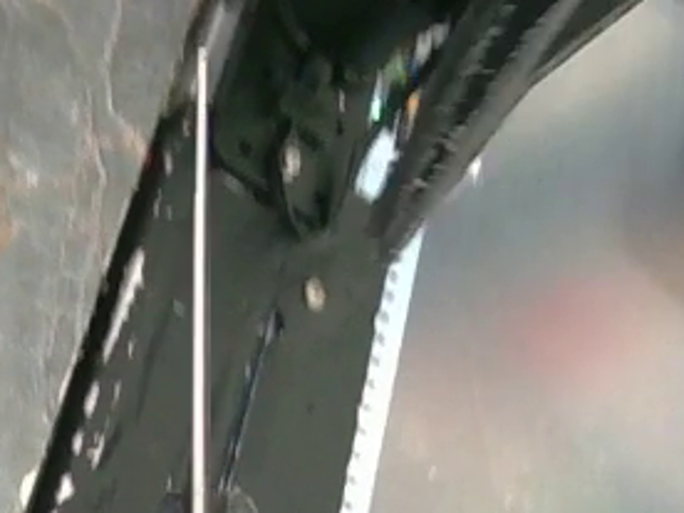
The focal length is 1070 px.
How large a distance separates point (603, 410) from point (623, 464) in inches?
1.13

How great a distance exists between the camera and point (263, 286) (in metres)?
0.42

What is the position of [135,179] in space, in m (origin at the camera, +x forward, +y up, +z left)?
(0.403, 0.028, 0.079)

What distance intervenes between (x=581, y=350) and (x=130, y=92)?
26.8cm

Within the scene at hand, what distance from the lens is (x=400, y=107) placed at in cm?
50.4

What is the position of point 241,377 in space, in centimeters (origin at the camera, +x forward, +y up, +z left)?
(40.2, -4.6, 3.9)

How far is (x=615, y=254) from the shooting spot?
1.981 ft

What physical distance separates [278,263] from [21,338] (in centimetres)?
12.0

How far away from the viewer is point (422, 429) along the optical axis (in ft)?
1.51

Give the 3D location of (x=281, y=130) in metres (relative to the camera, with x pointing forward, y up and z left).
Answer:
(0.453, 0.051, 0.027)

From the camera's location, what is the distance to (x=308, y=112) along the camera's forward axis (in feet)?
1.52

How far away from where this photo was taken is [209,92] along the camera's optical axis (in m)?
0.44

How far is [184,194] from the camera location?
0.42 m

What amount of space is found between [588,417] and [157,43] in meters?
0.28

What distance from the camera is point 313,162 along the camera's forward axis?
0.46m

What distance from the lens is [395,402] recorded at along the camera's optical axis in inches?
17.86
